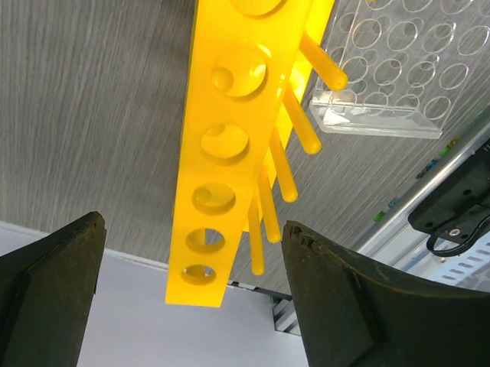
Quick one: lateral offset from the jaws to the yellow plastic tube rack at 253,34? 2.2 centimeters right
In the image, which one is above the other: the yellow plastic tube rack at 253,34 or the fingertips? the yellow plastic tube rack at 253,34
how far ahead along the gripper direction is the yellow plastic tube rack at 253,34 ~3.4 centimeters
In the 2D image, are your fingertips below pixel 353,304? no
